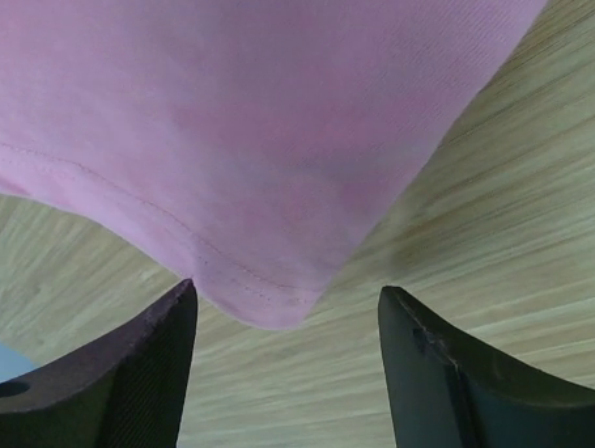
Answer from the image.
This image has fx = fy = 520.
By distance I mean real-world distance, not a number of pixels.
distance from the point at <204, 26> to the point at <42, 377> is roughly 8 cm
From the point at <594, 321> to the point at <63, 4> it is 16 cm.
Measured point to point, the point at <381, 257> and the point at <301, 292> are 3 cm apart.
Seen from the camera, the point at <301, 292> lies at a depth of 17 cm.
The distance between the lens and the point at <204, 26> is 11 cm.
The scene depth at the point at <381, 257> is 15 cm.
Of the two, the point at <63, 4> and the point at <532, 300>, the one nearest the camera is the point at <63, 4>.
